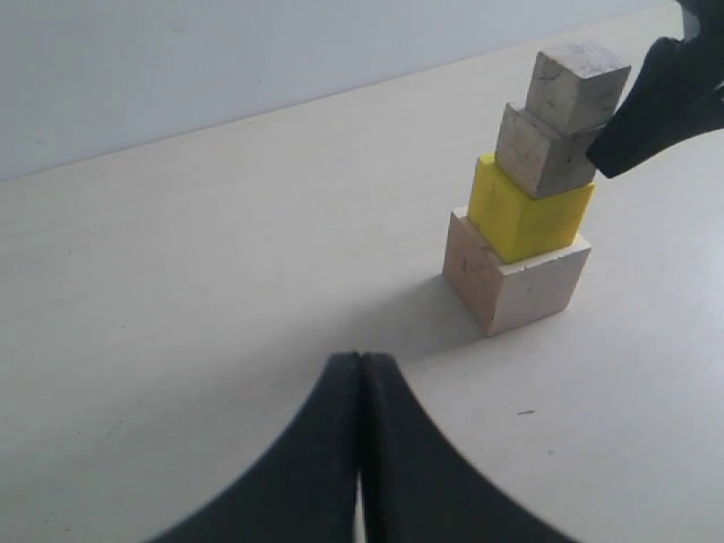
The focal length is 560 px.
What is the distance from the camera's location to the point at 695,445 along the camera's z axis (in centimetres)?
40.4

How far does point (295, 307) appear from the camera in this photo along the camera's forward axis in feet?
1.62

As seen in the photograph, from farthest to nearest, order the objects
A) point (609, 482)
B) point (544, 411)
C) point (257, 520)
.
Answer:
point (544, 411)
point (609, 482)
point (257, 520)

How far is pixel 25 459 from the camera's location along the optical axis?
402 mm

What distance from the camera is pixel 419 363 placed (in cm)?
45.2

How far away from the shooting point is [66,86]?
1.925 ft

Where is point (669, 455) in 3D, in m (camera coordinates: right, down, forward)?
(0.219, 0.148, 0.399)

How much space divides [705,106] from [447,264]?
0.805ft

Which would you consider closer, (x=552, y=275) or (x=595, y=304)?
(x=552, y=275)

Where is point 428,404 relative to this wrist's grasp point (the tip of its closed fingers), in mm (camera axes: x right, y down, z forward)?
(51, 89, 308)

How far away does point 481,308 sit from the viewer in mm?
463

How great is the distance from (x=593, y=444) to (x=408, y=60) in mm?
541

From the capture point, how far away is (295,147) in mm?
659

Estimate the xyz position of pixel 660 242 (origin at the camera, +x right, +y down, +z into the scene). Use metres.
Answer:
(0.291, -0.003, 0.544)

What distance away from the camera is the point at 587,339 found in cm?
46.7

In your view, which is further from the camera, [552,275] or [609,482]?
[552,275]

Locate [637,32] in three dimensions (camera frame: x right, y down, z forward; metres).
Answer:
(0.418, -0.322, 0.847)

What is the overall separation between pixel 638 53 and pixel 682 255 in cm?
40.2

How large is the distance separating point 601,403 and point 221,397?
0.955 ft

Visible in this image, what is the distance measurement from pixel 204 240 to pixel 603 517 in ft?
1.34

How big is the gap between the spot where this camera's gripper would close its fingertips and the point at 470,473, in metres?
0.05

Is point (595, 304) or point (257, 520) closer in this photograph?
point (257, 520)

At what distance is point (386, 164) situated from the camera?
63.5 centimetres

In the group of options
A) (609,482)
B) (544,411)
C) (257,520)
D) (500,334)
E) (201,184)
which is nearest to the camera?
(257,520)

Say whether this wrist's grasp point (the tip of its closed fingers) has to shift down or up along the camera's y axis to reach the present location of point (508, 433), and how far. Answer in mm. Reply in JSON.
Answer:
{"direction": "down", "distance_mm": 106}

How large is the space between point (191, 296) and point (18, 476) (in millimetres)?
182

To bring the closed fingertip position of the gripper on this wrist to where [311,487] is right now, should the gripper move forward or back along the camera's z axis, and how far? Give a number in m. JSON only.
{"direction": "back", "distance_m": 0.050}
